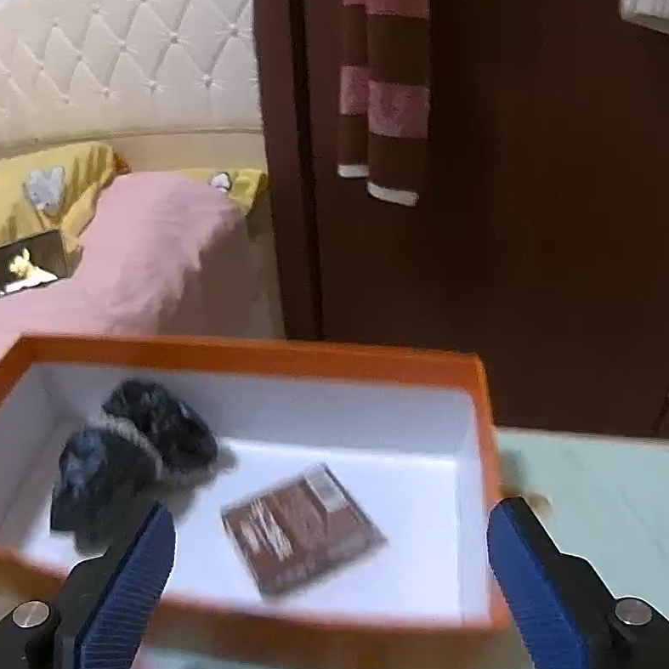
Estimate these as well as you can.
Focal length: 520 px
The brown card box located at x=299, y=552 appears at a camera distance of 22.5cm.
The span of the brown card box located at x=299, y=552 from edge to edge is 5.9cm.
